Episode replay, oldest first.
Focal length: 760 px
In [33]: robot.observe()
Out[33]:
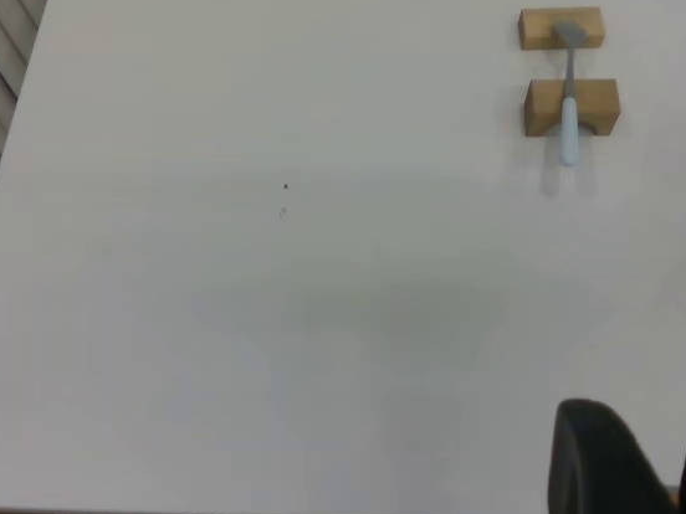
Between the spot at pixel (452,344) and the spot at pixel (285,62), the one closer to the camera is the spot at pixel (452,344).
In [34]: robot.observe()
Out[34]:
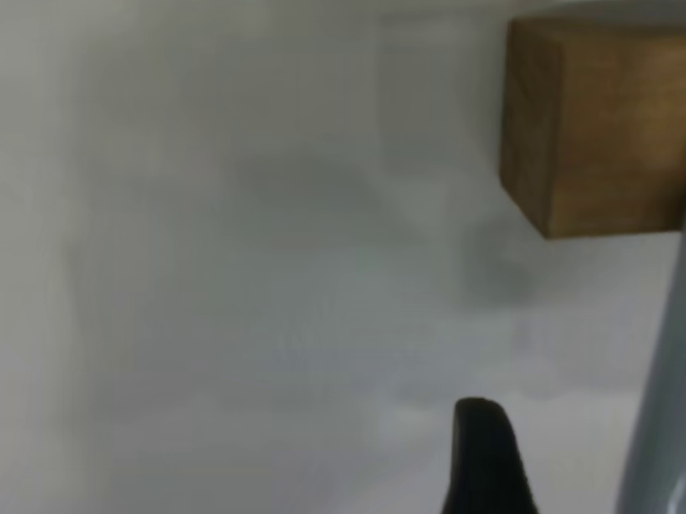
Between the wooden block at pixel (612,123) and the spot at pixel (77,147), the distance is 94 millimeters.
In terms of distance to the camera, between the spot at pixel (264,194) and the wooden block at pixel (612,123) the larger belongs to the spot at pixel (264,194).
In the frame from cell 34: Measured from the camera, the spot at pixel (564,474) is 180 millimeters away.
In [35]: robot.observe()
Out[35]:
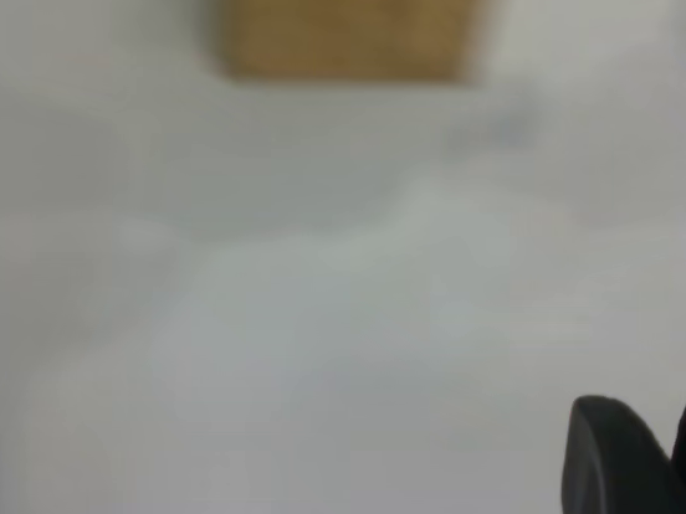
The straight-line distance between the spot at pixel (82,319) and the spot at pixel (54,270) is 18 millimeters.
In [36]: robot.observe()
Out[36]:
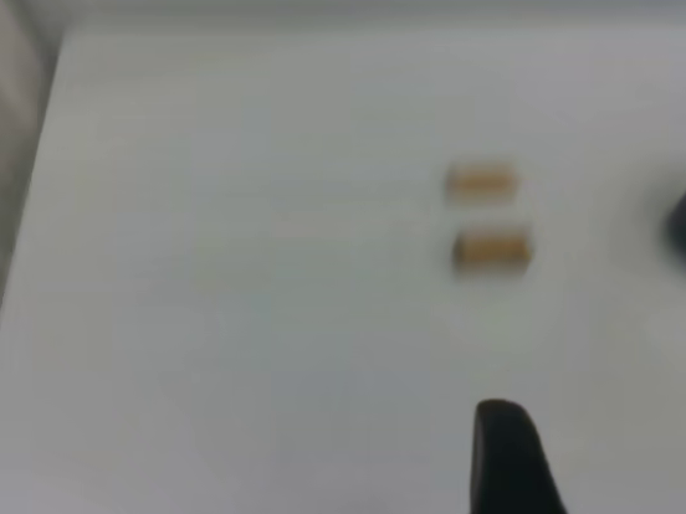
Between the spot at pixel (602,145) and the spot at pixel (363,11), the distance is 281 millimeters.
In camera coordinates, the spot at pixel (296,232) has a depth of 685 millimeters.
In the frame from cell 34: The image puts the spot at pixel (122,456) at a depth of 170 millimeters.
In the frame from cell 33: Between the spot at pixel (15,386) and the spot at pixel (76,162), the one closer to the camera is the spot at pixel (15,386).
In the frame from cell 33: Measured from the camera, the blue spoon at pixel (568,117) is 522 millimeters away.
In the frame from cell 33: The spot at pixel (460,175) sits 550 millimeters from the camera.
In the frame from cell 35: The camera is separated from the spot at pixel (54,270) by 218 millimeters.
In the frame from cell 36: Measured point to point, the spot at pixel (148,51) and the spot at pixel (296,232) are 266 millimeters apart.
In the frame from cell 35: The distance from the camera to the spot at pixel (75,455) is 245 millimeters.
